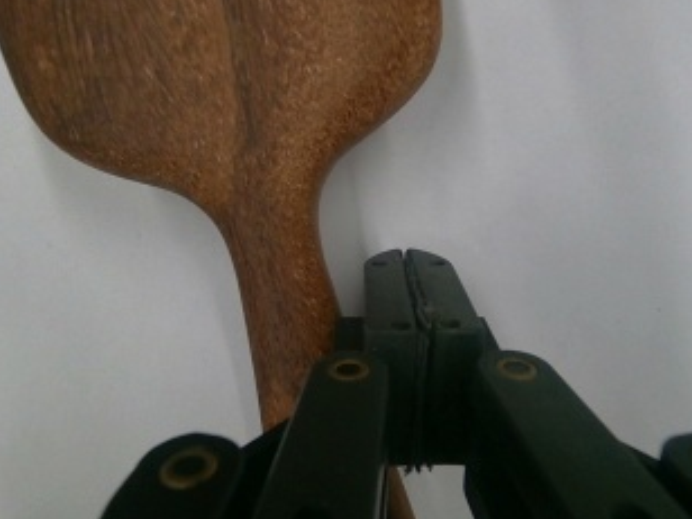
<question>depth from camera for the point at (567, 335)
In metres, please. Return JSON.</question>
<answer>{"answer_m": 0.113}</answer>
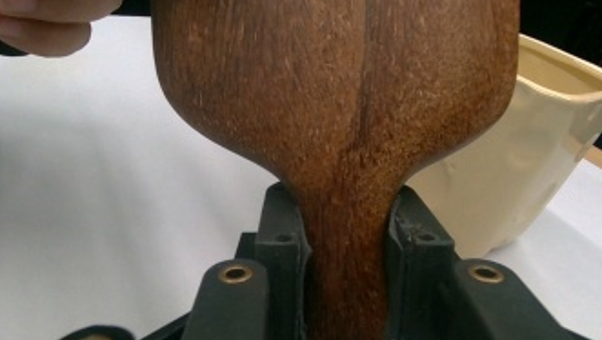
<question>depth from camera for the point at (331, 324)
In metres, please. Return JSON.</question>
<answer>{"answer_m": 0.079}</answer>
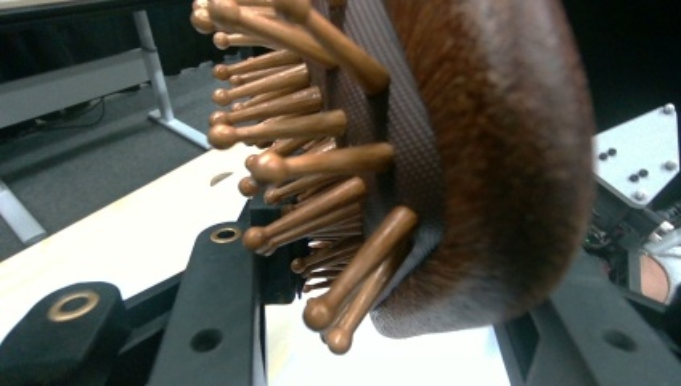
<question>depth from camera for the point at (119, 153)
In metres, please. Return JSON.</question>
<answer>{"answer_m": 1.582}</answer>
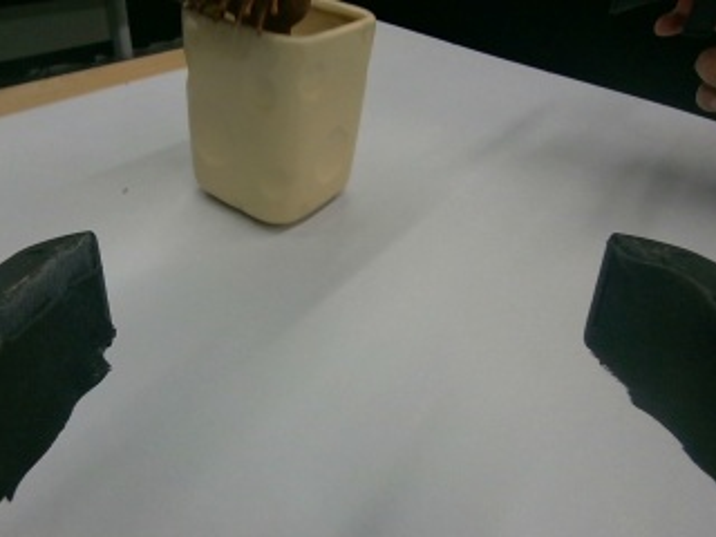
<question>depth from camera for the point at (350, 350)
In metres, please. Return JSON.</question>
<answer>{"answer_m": 0.223}</answer>
